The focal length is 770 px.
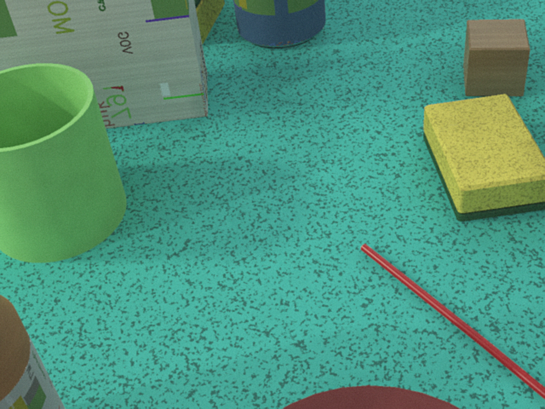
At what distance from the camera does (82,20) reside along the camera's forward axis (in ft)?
1.652

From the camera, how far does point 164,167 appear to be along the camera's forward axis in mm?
524

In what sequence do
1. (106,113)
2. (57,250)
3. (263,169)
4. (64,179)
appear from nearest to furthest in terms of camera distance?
1. (64,179)
2. (57,250)
3. (263,169)
4. (106,113)

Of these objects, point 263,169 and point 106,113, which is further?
point 106,113

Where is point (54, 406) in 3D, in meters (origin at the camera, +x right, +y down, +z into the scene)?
(-0.094, 0.087, 0.332)

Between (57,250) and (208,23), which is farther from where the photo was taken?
(208,23)

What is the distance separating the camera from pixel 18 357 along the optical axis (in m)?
0.298

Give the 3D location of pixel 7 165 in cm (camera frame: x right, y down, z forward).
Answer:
(-14.3, -2.1, 41.6)

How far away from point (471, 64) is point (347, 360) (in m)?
0.244

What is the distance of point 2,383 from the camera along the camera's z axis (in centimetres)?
29.2

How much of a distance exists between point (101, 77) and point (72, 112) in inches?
2.09

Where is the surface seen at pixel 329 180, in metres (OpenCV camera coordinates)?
(0.037, -0.016, 0.497)

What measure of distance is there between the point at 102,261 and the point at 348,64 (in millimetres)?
252

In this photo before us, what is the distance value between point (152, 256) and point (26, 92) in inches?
5.19

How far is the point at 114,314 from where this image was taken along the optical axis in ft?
1.413

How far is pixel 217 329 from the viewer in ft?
1.365

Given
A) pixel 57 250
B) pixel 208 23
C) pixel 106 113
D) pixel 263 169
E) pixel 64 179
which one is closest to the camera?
pixel 64 179

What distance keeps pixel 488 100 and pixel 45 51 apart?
0.966 feet

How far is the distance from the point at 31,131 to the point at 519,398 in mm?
335

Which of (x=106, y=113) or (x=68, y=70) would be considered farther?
(x=106, y=113)

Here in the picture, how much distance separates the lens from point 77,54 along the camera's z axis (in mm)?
520

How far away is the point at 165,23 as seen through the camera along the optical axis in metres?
0.509

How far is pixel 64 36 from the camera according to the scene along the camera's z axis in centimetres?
51.0
